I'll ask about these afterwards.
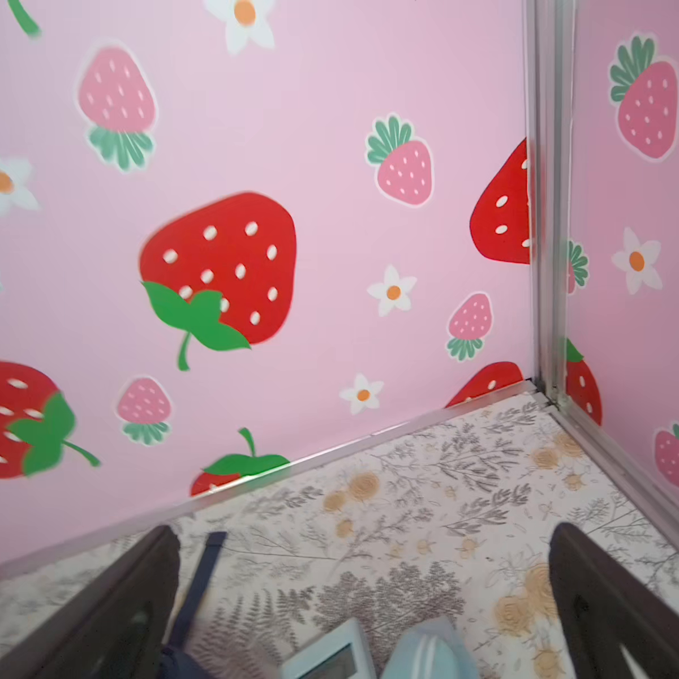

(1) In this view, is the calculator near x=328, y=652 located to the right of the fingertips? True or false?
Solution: false
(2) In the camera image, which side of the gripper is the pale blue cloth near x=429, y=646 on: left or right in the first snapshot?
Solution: right
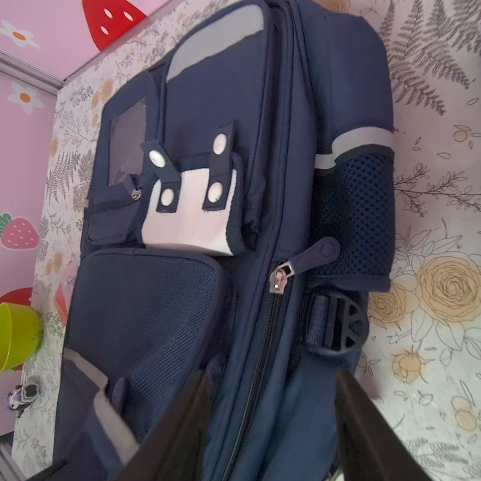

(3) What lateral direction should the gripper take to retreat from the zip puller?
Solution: left
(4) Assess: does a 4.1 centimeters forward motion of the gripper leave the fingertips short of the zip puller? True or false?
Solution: true
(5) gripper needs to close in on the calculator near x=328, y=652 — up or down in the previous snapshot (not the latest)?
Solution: down
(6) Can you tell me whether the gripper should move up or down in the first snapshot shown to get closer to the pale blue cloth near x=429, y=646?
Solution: down
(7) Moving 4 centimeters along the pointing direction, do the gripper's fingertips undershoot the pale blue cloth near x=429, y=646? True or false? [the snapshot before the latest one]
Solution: true
